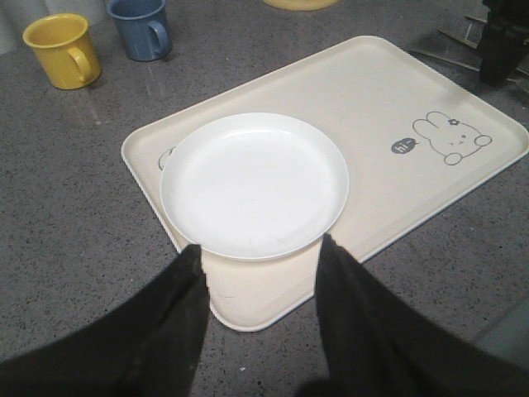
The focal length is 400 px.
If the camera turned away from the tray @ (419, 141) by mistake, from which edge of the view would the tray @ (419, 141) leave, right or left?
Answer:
Right.
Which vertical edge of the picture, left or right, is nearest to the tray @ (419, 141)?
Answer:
Right.
